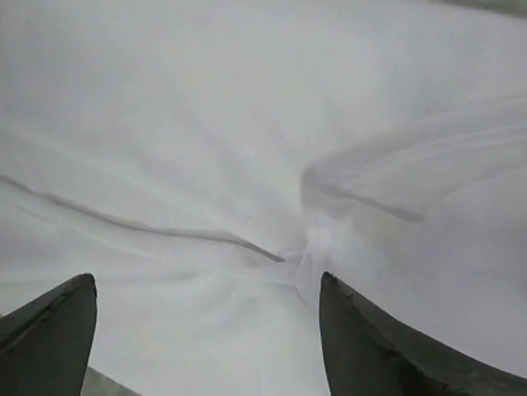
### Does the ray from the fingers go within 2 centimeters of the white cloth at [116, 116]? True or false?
false

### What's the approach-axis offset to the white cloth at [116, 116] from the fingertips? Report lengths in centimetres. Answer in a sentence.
Along the gripper's pointing direction, the white cloth at [116, 116] lies ahead of the fingertips by 12.0 centimeters.

